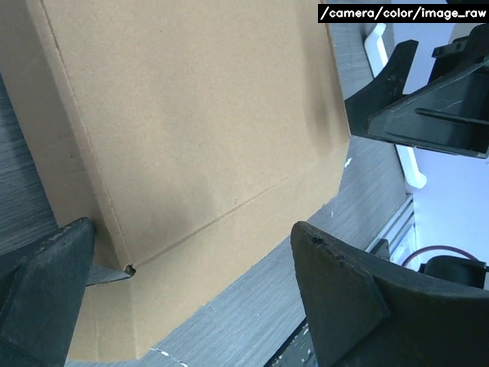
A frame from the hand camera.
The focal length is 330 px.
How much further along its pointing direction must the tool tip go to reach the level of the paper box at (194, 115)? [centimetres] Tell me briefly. Something like 6.0cm.
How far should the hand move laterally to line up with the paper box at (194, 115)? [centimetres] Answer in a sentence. That's 0.1cm right.
